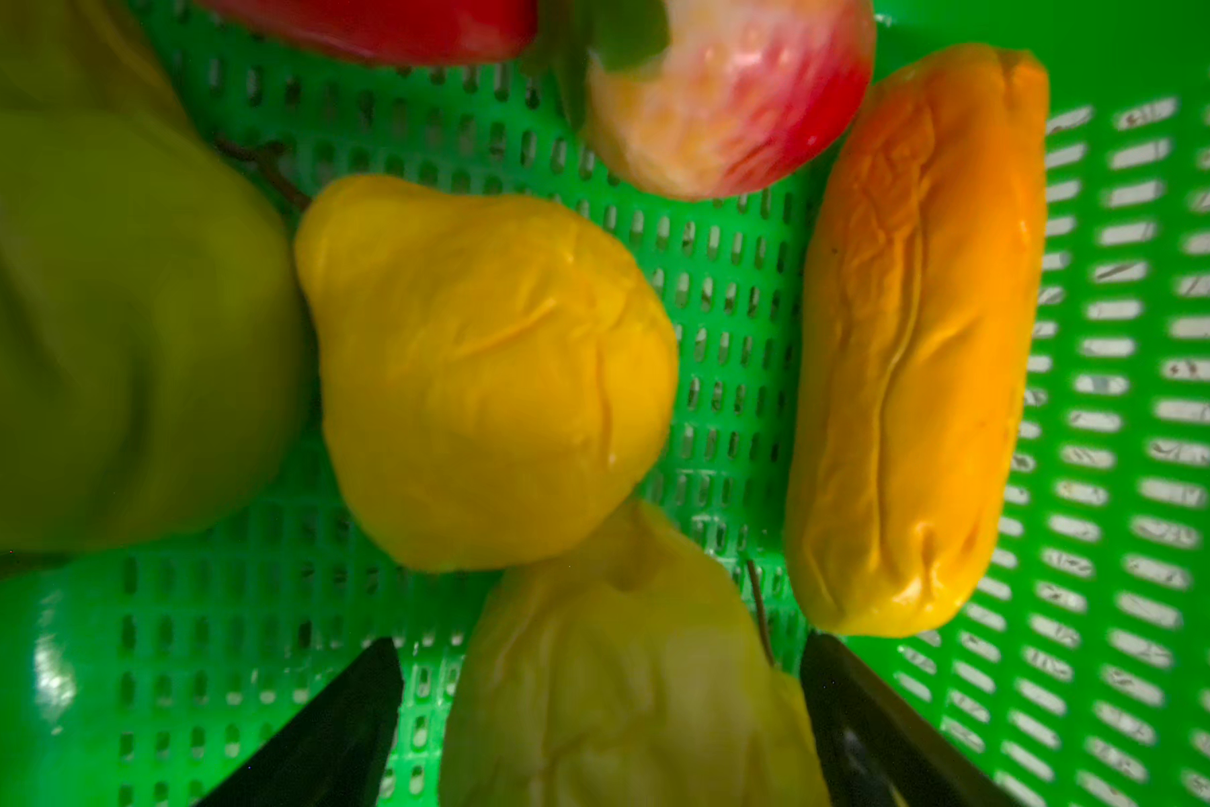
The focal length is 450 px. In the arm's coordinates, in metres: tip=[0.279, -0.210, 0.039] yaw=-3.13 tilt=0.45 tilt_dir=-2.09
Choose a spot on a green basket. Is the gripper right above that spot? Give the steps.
Green basket: at (138, 662)
Spot straight below the gripper: (577, 608)
Offset right in the picture ≈ -0.092 m
Offset up in the picture ≈ 0.001 m
Picture right, in the arm's axes = (cos(yaw), sin(yaw)) = (cos(-3.13), sin(-3.13)) = (-1.000, -0.012)
Picture up, in the arm's axes = (-sin(yaw), cos(yaw)) = (0.012, -1.000)
Move = offset right × picture right + offset up × picture up = -0.092 × (-1.000, -0.012) + 0.001 × (0.012, -1.000) = (0.092, 0.000) m
New position = tip + move = (0.279, -0.210) + (0.092, 0.000) = (0.371, -0.210) m
Distance to move = √(0.092² + 0.000²) = 0.092 m
Lined up (within 0.02 m)? 0.092 ≥ 0.02, so no
